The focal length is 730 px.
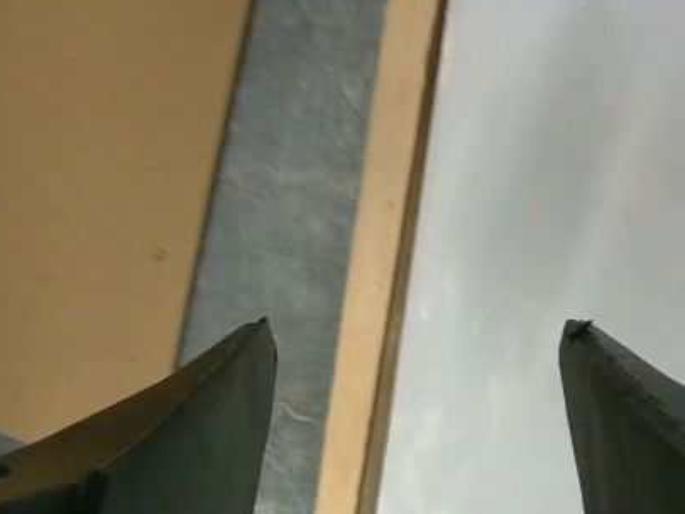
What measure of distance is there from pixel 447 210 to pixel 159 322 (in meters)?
0.12

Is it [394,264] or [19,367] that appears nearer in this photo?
[394,264]

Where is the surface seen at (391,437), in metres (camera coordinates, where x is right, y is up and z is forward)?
(0.019, -0.067, 0.270)

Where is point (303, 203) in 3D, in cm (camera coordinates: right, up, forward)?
(-1.3, 1.8, 25.7)

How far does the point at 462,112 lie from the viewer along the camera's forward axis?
0.23m

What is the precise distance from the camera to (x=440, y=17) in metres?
0.22

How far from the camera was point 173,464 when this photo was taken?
92mm

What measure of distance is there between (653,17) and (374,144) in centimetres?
9.2

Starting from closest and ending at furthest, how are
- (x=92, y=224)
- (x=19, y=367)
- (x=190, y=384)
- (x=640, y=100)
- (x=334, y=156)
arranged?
(x=190, y=384), (x=640, y=100), (x=334, y=156), (x=92, y=224), (x=19, y=367)

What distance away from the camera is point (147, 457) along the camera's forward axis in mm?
85

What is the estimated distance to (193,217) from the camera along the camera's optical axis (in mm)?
270

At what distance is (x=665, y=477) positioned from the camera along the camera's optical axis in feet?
0.27

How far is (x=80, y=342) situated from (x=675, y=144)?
0.758 feet

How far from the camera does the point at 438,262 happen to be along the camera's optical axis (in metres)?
0.25

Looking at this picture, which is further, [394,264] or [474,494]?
[474,494]

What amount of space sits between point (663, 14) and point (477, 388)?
0.14 meters

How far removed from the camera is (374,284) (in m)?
0.24

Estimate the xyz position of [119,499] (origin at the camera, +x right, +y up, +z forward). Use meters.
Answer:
(-0.022, -0.025, 0.077)

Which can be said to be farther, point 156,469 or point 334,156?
point 334,156

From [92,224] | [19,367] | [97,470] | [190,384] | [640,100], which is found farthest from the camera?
[19,367]

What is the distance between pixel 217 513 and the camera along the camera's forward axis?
0.11m

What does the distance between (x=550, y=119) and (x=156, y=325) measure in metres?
0.16
